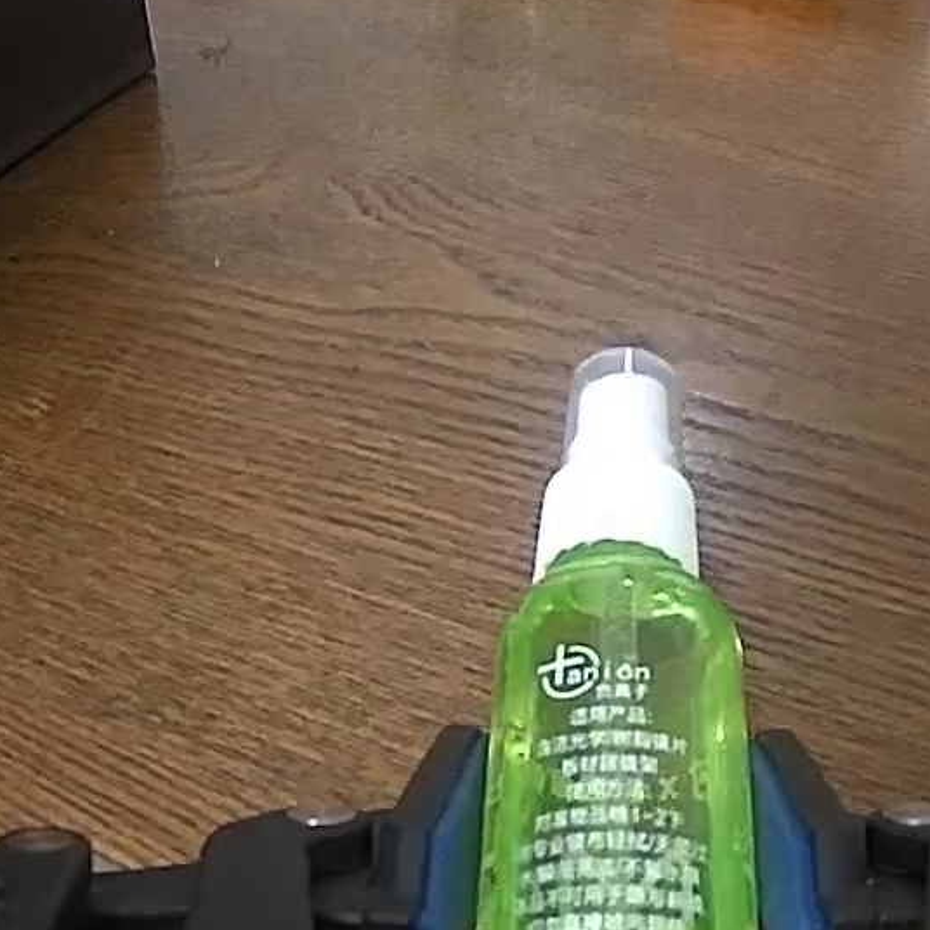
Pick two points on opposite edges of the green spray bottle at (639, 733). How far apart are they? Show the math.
Real size ≈ 2.6 cm
Edge pixels: (490, 733), (748, 733)
Apparent size = 748 − 490 = 258 px
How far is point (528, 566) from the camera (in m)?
0.210
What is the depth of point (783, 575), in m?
0.212
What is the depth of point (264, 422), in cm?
23.4
